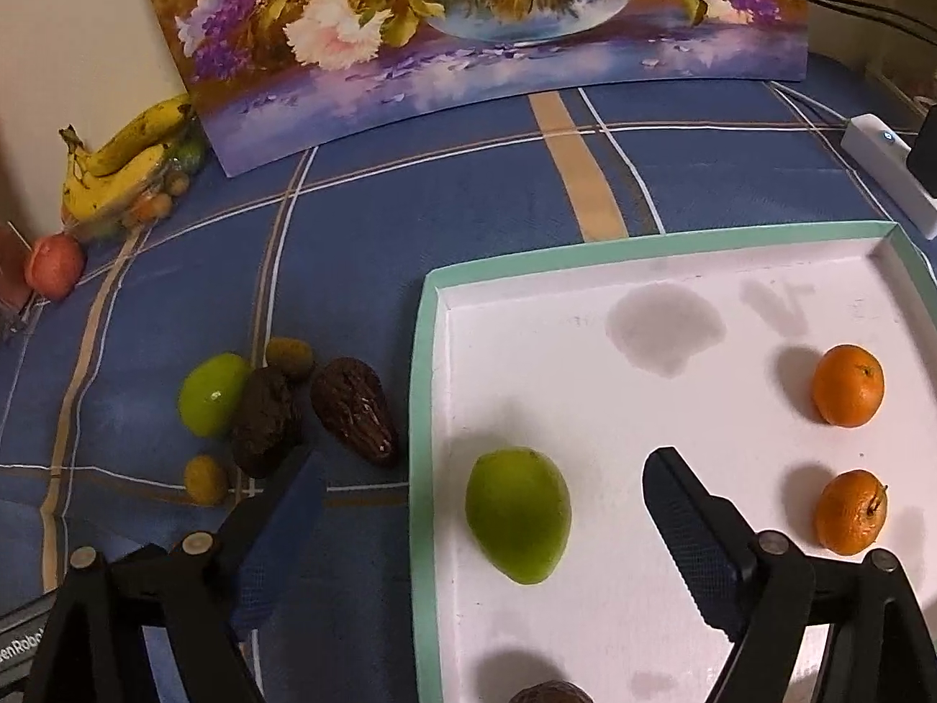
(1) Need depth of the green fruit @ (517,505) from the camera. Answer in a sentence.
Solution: That's 0.143m.
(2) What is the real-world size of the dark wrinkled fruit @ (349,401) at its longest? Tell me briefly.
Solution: Estimated 0.050m.
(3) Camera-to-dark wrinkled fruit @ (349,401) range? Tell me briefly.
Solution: 0.188m, roughly.
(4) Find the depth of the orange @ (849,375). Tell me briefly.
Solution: 0.141m, roughly.
